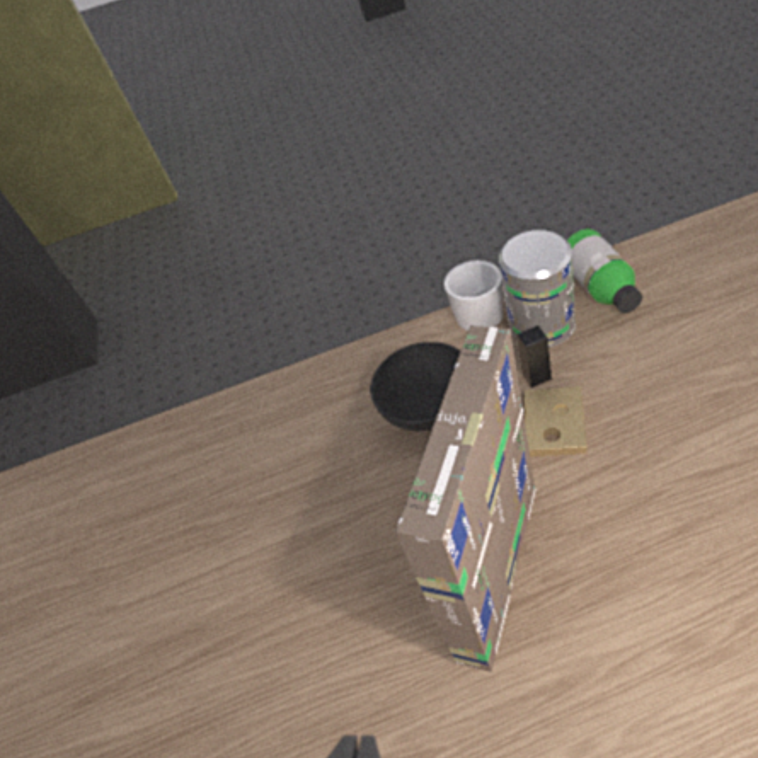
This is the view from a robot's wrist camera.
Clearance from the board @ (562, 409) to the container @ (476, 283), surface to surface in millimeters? 109
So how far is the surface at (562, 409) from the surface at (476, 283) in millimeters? 203
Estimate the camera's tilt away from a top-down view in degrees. 43
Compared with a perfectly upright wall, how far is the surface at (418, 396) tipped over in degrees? 88
